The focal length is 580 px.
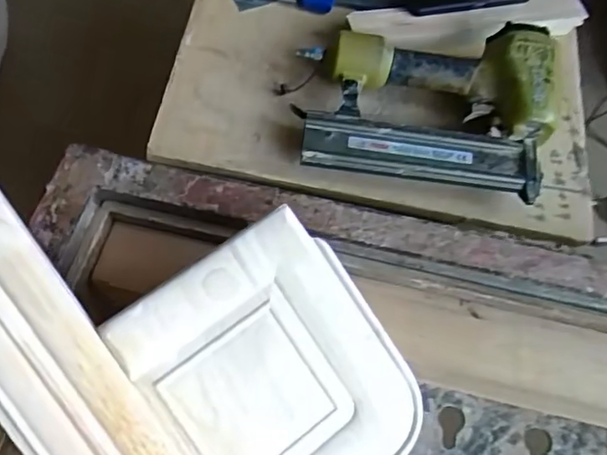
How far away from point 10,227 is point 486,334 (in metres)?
0.433

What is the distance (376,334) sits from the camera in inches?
20.48

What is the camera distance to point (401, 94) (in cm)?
65.9

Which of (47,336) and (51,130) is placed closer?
(47,336)

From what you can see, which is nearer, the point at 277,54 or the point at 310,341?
the point at 310,341

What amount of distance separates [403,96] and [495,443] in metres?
0.384

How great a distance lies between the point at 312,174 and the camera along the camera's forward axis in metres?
0.608

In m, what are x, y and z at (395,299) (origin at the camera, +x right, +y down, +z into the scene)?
(0.092, 0.073, 0.583)

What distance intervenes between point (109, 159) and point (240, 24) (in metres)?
0.227

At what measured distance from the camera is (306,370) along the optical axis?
0.497 m

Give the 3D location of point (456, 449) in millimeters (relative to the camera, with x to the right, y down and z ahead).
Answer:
(155, 225, 588)

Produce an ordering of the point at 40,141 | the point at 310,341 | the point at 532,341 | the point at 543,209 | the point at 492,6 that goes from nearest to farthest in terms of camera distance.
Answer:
the point at 310,341
the point at 532,341
the point at 543,209
the point at 492,6
the point at 40,141

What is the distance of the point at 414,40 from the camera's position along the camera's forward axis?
680 millimetres

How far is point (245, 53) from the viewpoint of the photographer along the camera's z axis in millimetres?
674

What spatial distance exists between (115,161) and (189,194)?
9.2 centimetres

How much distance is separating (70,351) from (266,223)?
184mm

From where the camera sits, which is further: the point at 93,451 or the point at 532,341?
the point at 532,341

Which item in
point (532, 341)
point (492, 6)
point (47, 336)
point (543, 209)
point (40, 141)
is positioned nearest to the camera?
point (47, 336)

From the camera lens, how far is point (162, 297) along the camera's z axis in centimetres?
46.8

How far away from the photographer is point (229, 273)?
0.487m

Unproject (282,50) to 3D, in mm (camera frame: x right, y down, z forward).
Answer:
(-24, -203, 665)

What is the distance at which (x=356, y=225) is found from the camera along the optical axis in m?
0.576

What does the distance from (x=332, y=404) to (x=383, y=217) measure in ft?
0.618
